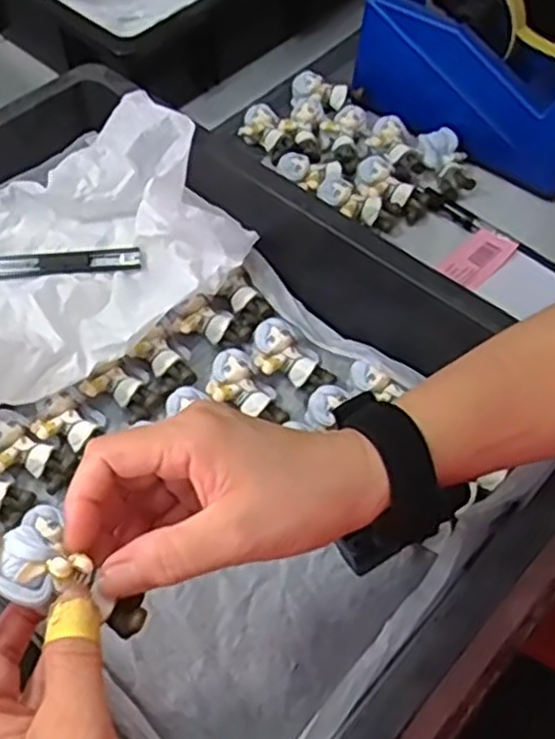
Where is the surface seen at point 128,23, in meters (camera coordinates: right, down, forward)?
(-0.138, -0.321, 0.678)

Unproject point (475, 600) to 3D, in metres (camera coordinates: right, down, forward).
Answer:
(0.086, 0.100, 0.327)

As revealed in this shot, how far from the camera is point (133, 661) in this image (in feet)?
1.264

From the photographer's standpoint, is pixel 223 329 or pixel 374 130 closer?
pixel 223 329

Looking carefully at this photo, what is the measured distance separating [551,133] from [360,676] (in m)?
0.385

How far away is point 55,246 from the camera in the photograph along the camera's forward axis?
0.503 meters

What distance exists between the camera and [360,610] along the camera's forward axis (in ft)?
1.330

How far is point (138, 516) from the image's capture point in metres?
0.316

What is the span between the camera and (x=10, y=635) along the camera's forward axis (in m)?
0.287

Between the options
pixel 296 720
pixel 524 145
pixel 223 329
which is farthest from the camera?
pixel 524 145

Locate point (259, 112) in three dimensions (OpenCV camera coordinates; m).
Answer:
(-0.015, -0.207, 0.596)

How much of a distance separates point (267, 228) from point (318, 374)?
4.15 inches

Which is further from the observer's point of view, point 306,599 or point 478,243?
point 478,243

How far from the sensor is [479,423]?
0.324 m

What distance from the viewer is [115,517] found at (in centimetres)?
30.4

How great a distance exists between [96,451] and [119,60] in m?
0.391

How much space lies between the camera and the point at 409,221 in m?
0.558

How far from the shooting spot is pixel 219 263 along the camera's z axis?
1.587 ft

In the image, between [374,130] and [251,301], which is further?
[374,130]

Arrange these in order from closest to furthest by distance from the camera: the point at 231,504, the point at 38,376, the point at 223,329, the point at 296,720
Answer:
1. the point at 231,504
2. the point at 296,720
3. the point at 38,376
4. the point at 223,329

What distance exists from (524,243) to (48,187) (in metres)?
0.333

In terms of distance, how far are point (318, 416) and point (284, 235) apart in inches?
4.89

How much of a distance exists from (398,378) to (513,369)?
13.0 centimetres
